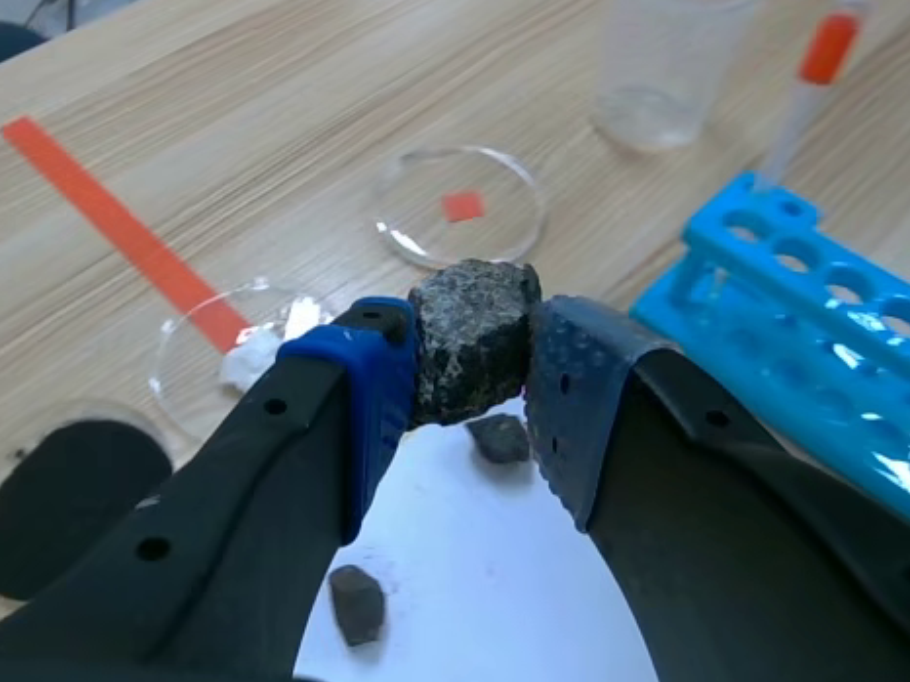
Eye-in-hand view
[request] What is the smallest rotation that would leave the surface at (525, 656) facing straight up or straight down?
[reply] 0°.
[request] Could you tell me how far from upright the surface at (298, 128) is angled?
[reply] 90°.
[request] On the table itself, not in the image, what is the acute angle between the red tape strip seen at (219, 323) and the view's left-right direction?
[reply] 43°.
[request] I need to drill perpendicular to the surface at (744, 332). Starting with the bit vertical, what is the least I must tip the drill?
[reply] 7°.
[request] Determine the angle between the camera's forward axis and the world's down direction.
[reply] 36°.
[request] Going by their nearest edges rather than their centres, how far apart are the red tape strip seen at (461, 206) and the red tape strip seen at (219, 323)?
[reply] 12.3 centimeters.
